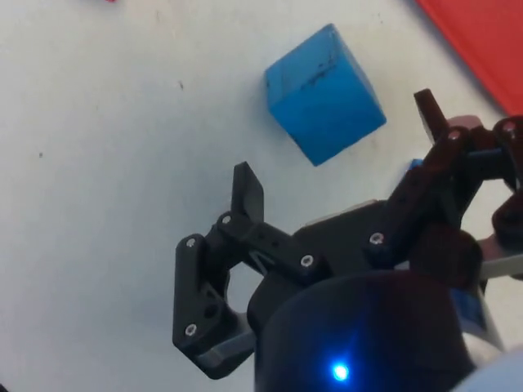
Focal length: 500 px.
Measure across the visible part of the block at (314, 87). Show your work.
Real size ≈ 6.6 cm
Opposite edges: (291, 51), (350, 144)
Size in pixels = √((350 - 291)² + (144 - 51)²) = 110 px
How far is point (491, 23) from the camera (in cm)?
29.1
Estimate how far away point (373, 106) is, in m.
0.268
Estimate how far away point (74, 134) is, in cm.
33.4
